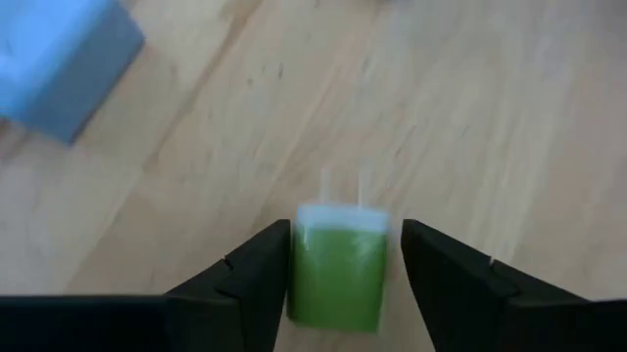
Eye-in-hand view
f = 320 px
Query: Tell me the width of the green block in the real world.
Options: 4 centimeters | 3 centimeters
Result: 3 centimeters
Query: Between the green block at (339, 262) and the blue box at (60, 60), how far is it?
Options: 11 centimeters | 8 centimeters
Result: 11 centimeters
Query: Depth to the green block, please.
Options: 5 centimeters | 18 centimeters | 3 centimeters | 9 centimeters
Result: 9 centimeters
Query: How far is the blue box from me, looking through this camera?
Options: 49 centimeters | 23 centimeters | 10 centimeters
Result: 10 centimeters
